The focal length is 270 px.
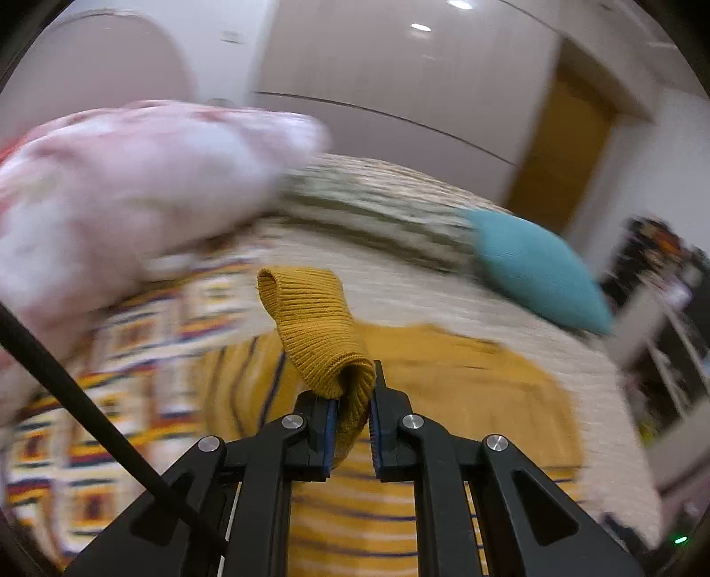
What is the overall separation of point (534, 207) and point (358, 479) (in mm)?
3073

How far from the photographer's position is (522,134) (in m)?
1.479

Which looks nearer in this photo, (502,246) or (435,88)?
(502,246)

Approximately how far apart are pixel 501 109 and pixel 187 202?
2.094 metres

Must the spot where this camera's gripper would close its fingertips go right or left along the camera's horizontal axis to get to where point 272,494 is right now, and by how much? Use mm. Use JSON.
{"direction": "left", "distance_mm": 17}

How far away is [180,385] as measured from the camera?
0.248 m

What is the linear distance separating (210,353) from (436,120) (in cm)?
199.2

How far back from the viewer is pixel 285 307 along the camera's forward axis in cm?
9.0

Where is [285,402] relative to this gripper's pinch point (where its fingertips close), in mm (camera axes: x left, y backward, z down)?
(68, -128, 71)

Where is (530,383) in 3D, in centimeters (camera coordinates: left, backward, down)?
(-28.1, -35.3, 13.5)

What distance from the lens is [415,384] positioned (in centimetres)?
32.2

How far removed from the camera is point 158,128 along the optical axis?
0.790 feet

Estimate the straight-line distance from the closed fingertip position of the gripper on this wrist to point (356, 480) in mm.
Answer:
159

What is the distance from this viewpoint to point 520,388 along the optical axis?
345mm

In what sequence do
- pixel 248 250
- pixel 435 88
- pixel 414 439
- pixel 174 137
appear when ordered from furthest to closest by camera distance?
1. pixel 435 88
2. pixel 248 250
3. pixel 174 137
4. pixel 414 439

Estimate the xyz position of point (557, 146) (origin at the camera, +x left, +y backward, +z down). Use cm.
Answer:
(-204.2, -183.4, -152.3)

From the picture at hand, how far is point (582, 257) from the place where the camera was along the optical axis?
7.023 feet

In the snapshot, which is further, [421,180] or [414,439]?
[421,180]

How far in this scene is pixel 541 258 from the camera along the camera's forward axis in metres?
0.474

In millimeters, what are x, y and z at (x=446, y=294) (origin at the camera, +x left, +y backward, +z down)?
(-178, -498, -9)

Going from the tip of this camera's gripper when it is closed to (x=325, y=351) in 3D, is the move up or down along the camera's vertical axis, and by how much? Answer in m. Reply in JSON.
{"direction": "up", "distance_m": 0.018}

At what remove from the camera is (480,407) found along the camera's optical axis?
0.306 meters

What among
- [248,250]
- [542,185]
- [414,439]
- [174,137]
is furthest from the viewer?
[542,185]

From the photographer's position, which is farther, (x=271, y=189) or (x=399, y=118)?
(x=399, y=118)

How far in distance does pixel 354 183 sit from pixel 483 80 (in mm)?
1719

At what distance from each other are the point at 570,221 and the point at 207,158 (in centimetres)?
342.4

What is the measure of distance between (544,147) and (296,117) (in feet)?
8.086
